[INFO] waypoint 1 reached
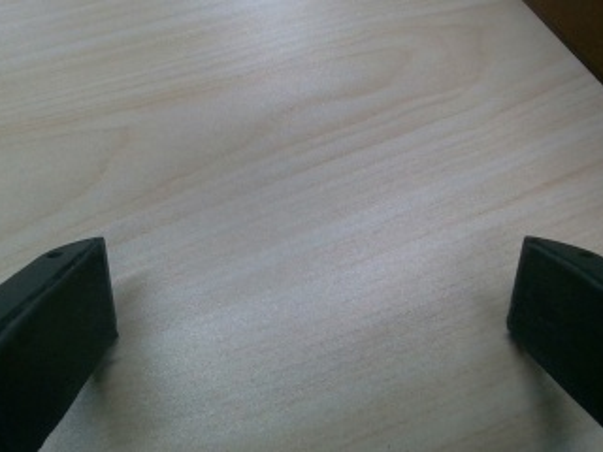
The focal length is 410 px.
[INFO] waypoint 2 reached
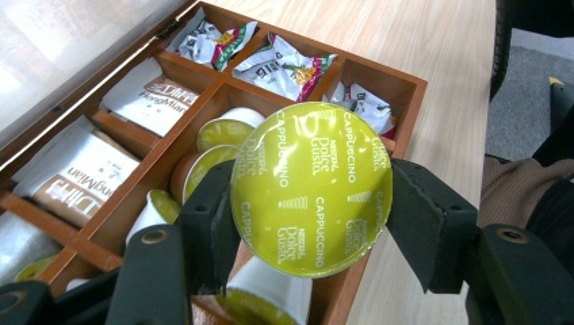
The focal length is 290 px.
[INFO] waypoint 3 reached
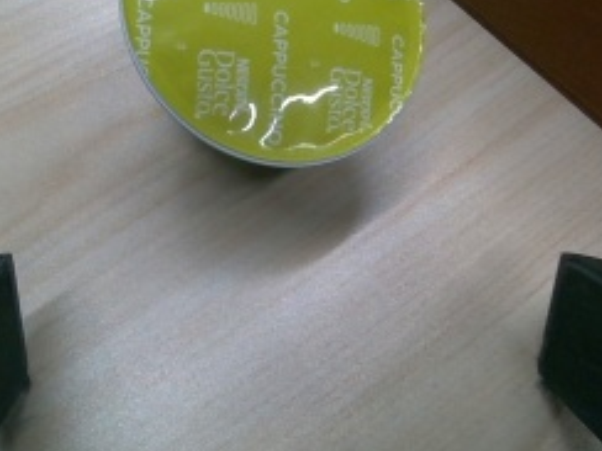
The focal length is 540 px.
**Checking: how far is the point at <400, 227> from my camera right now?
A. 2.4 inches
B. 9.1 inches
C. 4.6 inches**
C

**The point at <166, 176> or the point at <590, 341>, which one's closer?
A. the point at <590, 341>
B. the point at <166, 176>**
A

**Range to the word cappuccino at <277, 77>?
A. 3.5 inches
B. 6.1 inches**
A

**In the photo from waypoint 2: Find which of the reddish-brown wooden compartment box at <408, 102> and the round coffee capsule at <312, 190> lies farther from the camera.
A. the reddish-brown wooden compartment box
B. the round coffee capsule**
A

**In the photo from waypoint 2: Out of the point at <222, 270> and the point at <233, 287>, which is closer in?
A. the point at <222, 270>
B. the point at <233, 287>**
A

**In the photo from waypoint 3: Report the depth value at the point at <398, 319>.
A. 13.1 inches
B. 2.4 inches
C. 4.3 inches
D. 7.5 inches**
C

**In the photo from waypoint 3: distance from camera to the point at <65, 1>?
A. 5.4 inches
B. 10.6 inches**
A

